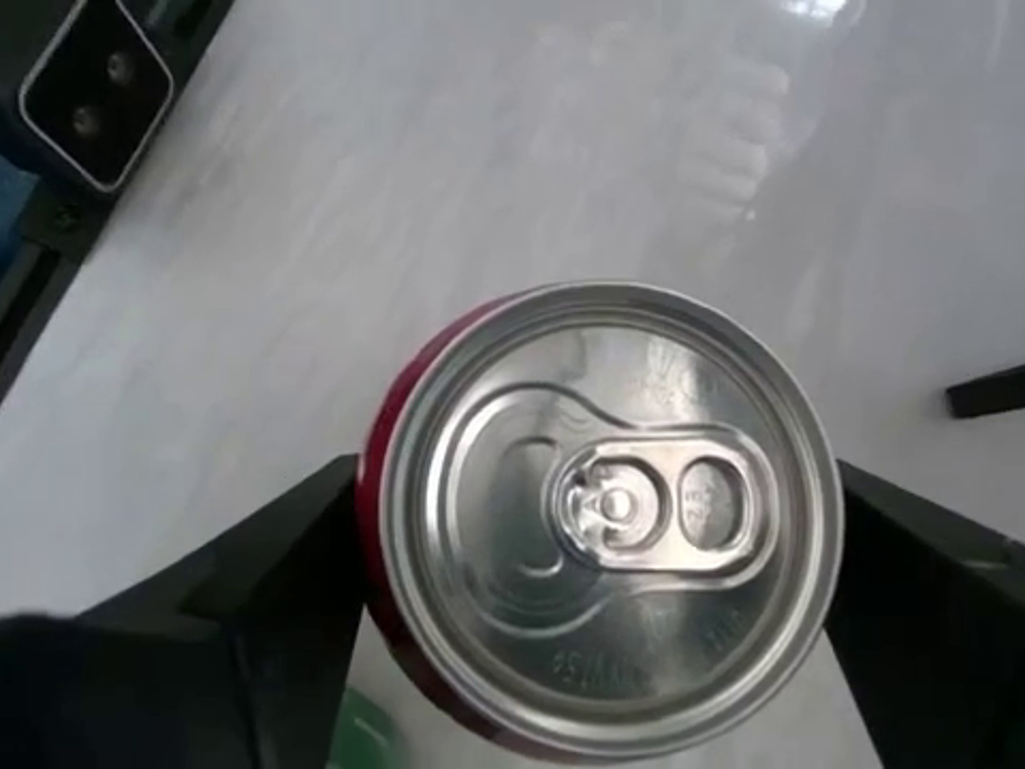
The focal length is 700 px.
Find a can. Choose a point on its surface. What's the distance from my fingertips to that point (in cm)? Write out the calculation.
Where the fingertips would meet: at (590, 500), depth ≈ 10.9 cm
Can: at (598, 500), depth ≈ 8.7 cm
Forward = object depth - fingertip depth = 8.7 - 10.9 = -2.2 cm
Right of the fingertips ≈ -0.1 cm
Down from the fingertips ≈ -0.4 cm
Total distance = √(forward² + right² + down²) = √((-2.2)² + (-0.1)² + (-0.4)²) = 2.2 cm
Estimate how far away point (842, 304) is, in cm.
23.5
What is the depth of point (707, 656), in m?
0.084
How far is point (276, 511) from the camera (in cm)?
8.6
